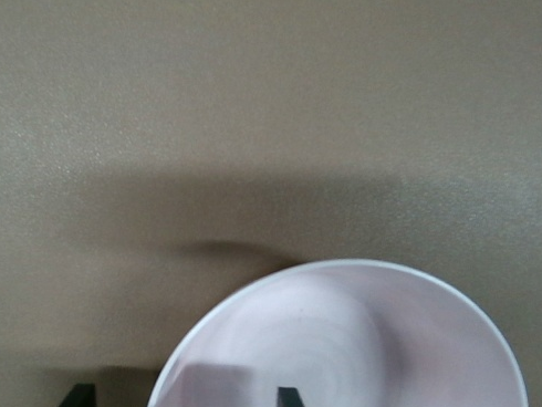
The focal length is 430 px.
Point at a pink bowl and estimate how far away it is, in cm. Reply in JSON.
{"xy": [375, 376], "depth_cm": 16.9}
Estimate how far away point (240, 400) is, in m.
0.17
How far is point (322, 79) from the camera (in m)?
0.15
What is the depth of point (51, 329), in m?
0.16
